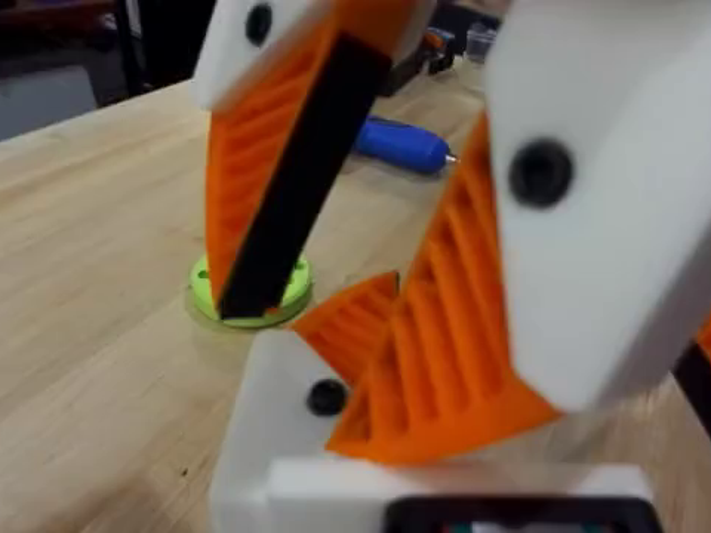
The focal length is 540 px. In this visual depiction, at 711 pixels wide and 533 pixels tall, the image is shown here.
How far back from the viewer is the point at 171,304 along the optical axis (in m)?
0.415

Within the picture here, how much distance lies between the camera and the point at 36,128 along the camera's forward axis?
4.826 ft

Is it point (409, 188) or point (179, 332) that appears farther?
point (409, 188)

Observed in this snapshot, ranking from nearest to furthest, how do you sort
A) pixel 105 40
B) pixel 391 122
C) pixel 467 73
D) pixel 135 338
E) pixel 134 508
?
pixel 134 508 < pixel 135 338 < pixel 391 122 < pixel 467 73 < pixel 105 40

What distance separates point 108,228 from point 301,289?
0.644ft

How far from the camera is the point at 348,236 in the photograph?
501 mm

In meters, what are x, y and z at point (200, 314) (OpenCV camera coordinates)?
(-0.113, 0.035, 0.406)

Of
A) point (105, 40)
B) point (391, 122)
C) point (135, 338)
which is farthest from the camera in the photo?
point (105, 40)

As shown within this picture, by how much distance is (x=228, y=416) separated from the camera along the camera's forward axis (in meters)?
0.338

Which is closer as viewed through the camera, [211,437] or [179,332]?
[211,437]

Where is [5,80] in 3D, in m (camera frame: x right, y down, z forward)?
(-0.853, -0.454, 1.394)

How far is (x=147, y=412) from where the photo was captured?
1.105 ft

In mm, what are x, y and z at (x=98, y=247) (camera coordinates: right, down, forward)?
(-211, -15, 463)

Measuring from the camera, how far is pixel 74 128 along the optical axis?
0.632 metres

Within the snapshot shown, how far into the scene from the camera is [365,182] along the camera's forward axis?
58.5cm

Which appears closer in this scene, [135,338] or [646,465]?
[646,465]

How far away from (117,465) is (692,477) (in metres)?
0.342

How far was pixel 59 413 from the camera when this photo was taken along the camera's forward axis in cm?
33.3

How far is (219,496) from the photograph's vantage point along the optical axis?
0.095 m

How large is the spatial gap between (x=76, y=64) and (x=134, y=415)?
1440 mm

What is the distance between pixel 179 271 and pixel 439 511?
1.275 ft

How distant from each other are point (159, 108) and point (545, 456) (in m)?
0.600

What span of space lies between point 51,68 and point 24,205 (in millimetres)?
1163
